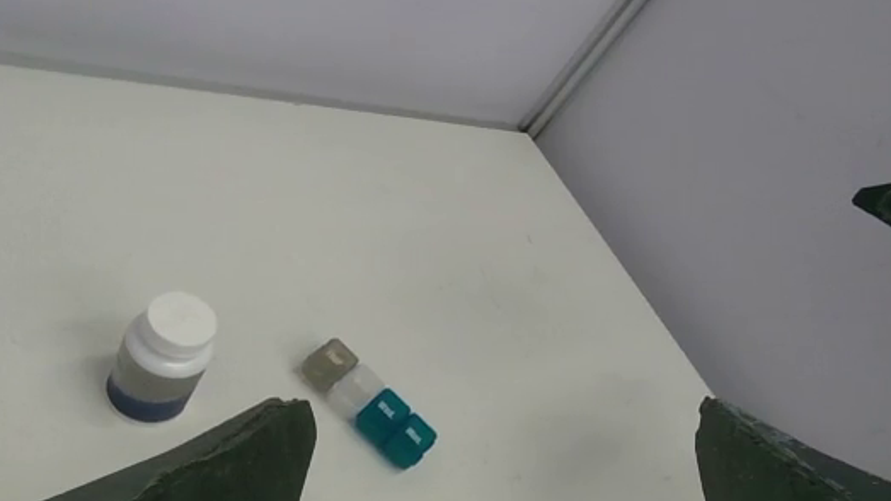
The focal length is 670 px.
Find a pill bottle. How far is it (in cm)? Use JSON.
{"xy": [166, 350], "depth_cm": 37.7}
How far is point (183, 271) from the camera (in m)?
0.512
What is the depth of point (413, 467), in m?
0.529
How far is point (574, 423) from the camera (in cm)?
67.6
